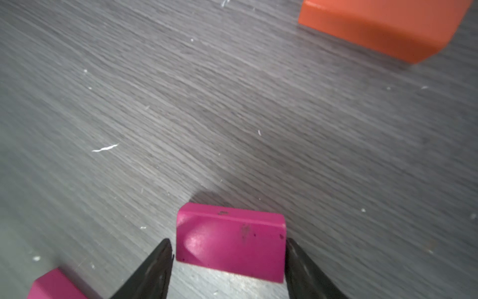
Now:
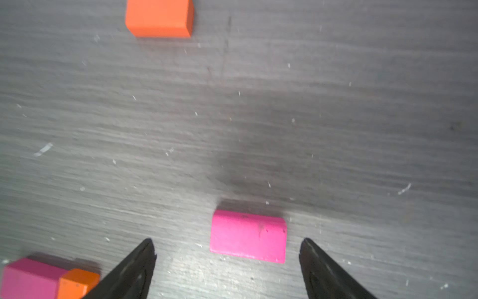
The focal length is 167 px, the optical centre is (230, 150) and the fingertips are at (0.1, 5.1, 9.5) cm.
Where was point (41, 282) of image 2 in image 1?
out of view
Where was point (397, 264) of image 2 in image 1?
out of view
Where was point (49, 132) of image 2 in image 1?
[116, 127]
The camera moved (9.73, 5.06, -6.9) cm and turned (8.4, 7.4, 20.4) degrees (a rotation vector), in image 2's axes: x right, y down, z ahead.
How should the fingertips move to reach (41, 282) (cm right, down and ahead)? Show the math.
In image 1: out of view, so can't triangulate
Depth ≈ 15.2 cm
Right of the camera ≈ -17.3 cm
Down from the camera ≈ 11.2 cm
From the fingertips = (right, down, depth) - fingertips = (-17.3, 11.2, 15.2) - (0.1, 5.1, 9.5) = (-17.4, 6.1, 5.7) cm
Between the fingers? no
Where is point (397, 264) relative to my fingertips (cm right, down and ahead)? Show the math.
In image 1: out of view, so can't triangulate
Depth ≈ 13.1 cm
Right of the camera ≈ 13.1 cm
Down from the camera ≈ 8.3 cm
From the fingertips = (right, down, depth) - fingertips = (13.1, 8.3, 13.1) - (0.1, 5.1, 9.5) = (13.0, 3.2, 3.6) cm
Between the fingers? no
